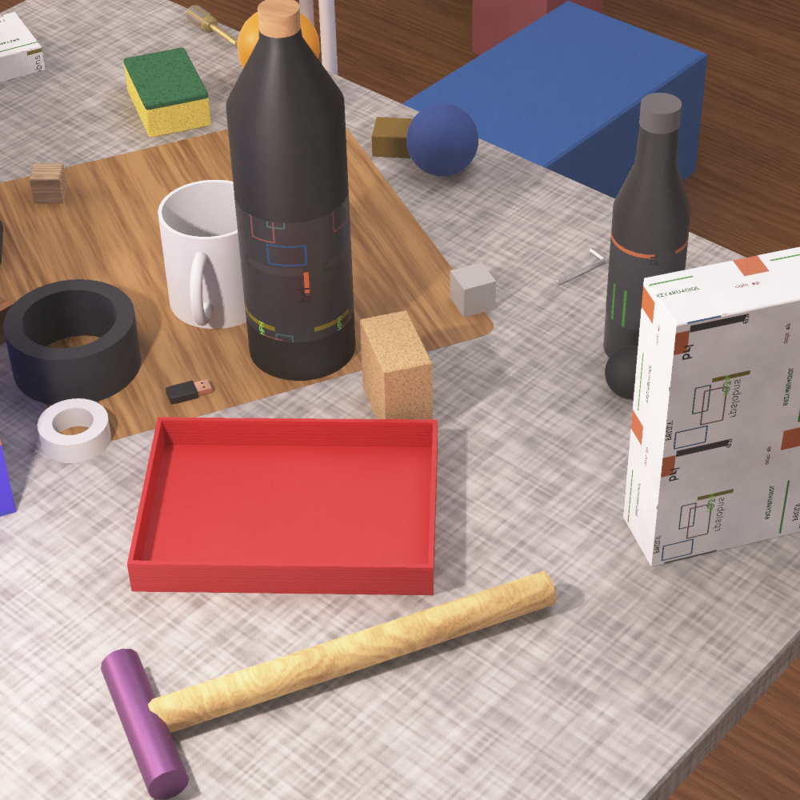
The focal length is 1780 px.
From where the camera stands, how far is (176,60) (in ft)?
5.77

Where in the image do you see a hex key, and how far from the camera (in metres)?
(586,269), 1.541 metres

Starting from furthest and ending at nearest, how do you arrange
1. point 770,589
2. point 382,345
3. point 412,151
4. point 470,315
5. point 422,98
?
point 422,98
point 412,151
point 470,315
point 382,345
point 770,589

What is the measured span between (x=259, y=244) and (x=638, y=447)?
33.3cm

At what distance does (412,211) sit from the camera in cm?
161.9

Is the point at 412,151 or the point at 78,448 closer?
the point at 78,448

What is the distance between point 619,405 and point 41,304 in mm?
475

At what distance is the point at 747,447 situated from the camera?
122.6 cm

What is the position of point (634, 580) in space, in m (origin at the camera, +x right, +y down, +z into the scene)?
(0.166, 0.128, 1.268)

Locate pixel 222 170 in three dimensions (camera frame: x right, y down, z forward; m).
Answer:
(-0.167, -0.216, 1.676)

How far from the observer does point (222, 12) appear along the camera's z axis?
12.588ft

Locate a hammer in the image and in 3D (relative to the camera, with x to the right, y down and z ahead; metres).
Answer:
(293,673), at (-0.071, 0.181, 1.180)

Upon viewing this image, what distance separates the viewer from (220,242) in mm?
1438

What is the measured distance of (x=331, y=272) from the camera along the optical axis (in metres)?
1.38

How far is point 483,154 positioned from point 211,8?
2.30 m

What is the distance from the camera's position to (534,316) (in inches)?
59.03

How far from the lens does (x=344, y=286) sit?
1.41 metres

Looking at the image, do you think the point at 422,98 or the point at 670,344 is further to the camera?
the point at 422,98

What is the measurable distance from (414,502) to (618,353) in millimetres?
209
